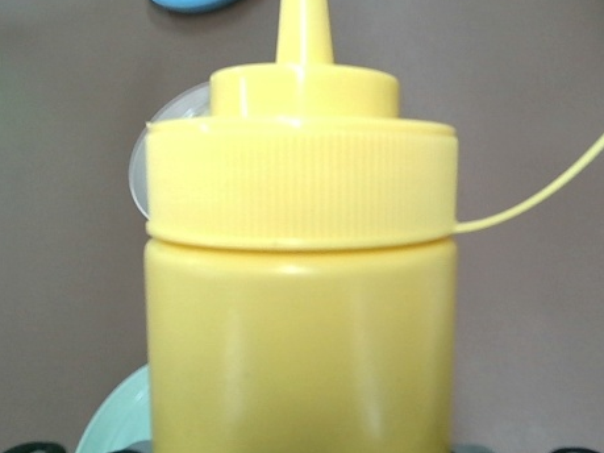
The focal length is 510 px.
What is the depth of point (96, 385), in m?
0.462
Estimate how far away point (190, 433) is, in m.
0.082
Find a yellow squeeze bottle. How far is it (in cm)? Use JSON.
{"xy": [302, 250], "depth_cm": 7.5}
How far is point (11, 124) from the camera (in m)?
0.661
